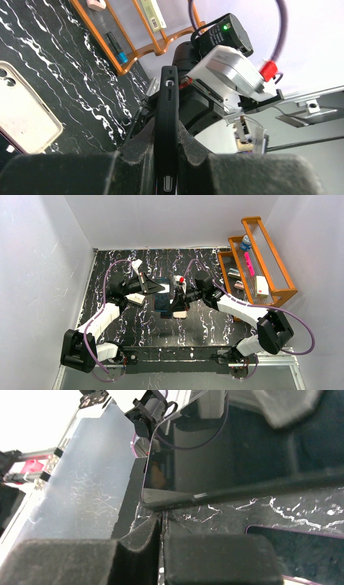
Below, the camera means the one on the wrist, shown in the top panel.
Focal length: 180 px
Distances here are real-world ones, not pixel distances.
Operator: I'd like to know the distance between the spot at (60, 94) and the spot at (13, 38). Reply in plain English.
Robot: The vector from the spot at (60, 94) to the spot at (13, 38) has a length of 12.3 cm.
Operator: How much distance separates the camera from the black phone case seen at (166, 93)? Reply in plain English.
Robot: From where the picture was taken, the black phone case seen at (166, 93) is about 10.5 cm away.
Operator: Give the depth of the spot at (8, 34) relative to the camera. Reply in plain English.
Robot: The depth of the spot at (8, 34) is 30.4 cm.
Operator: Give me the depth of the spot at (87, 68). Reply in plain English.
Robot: Seen from the camera, the spot at (87, 68) lies at a depth of 45.9 cm.
